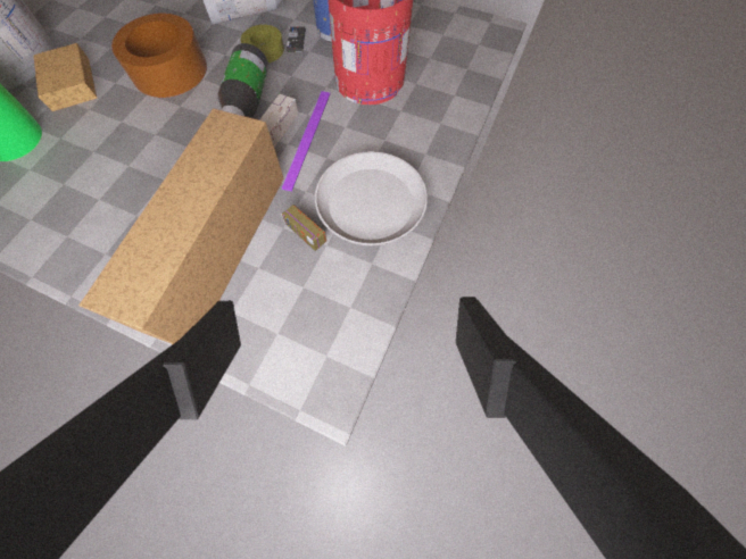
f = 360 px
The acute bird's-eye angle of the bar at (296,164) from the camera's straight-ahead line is 11 degrees.
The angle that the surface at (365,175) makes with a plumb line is 89 degrees.
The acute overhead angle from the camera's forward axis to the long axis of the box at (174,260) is 16 degrees.
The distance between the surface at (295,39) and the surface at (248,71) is 14 centimetres.
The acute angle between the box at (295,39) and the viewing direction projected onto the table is 1 degree.
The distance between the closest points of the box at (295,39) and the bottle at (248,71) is 6 centimetres.
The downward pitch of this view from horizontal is 67 degrees.
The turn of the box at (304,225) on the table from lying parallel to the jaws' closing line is 45 degrees.
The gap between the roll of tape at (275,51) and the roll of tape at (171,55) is 6 centimetres.
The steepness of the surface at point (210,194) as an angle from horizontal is 0 degrees.
